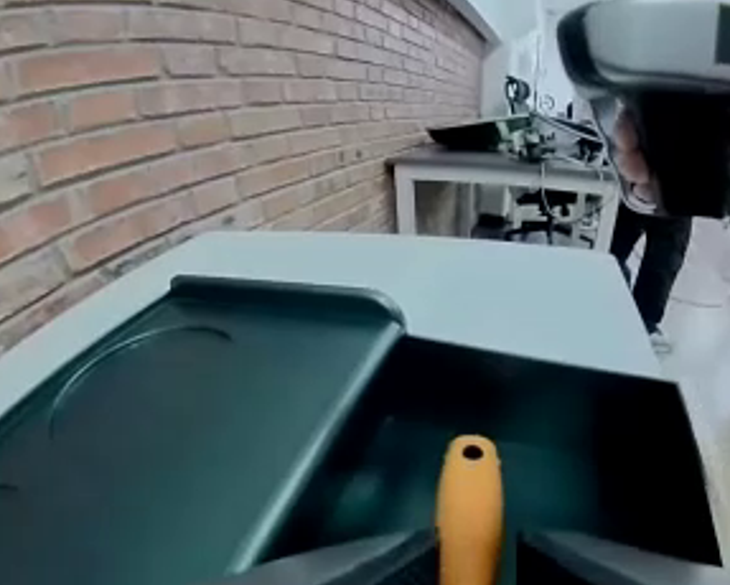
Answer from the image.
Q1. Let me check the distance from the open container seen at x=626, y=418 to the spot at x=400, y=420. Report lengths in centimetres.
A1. ~11.5 centimetres

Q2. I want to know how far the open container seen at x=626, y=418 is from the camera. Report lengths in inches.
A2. ~5.4 inches

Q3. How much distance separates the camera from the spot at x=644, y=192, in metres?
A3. ~0.145 metres

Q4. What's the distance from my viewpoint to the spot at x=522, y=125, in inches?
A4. ~50.3 inches

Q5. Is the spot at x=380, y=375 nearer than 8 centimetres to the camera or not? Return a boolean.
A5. false

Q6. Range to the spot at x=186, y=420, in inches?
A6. ~5.2 inches

